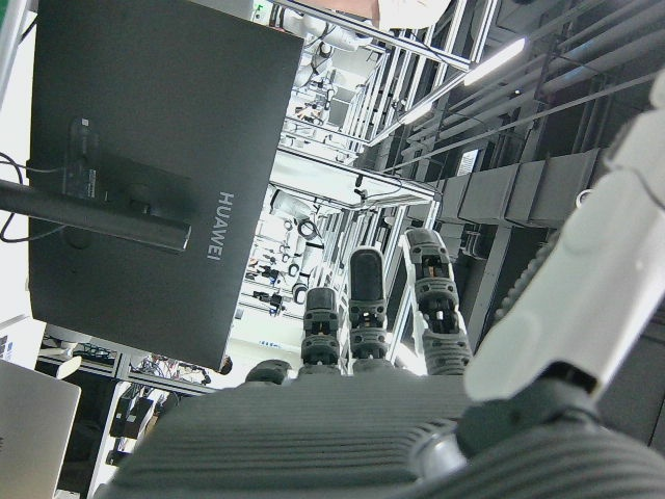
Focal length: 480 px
Operator: What's the depth of the point at (21, 424) in this frame? Answer in a sentence.
Robot: The point at (21, 424) sits about 75.5 centimeters away.
Operator: what is distance of the point at (268, 147) to the camera
Tell me briefly.
Robot: Estimated at 62.6 centimeters.
Operator: Guess how far the point at (178, 43) is from the lens. Tell me briefly.
Robot: Looks like 57.6 centimeters.
